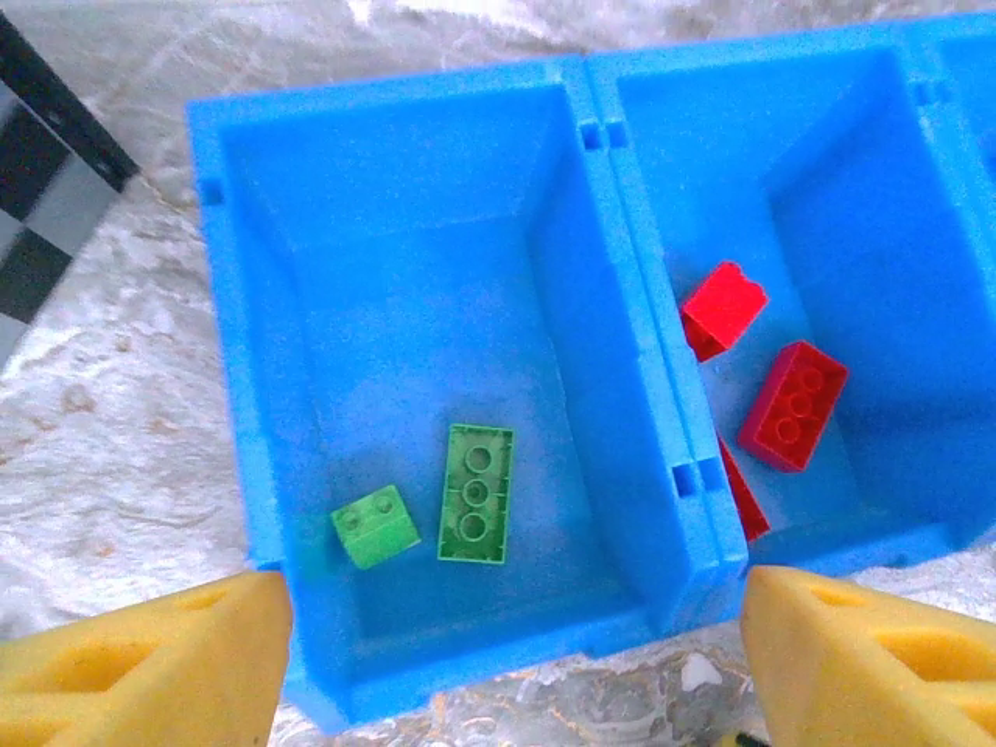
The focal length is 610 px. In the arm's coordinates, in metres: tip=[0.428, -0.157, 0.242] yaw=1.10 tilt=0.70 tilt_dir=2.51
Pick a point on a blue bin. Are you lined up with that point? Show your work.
Blue bin: at (389, 97)
Spot straight below the gripper: (455, 549)
Offset right in the image ≈ -0.033 m
Offset up in the image ≈ 0.168 m
Image right, in the arm's axes = (cos(yaw), sin(yaw)) = (cos(1.10), sin(1.10)) = (0.454, 0.891)
Image up, in the arm's axes = (-sin(yaw), cos(yaw)) = (-0.891, 0.454)
Move = offset right × image right + offset up × image up = -0.033 × (0.454, 0.891) + 0.168 × (-0.891, 0.454) = (-0.165, 0.047) m
Goal = tip + move = (0.428, -0.157) + (-0.165, 0.047) = (0.263, -0.110) m
Length of the move = √((-0.165)² + 0.047²) = 0.172 m
Lined up (within 0.02 m)? 0.172 ≥ 0.02, so no
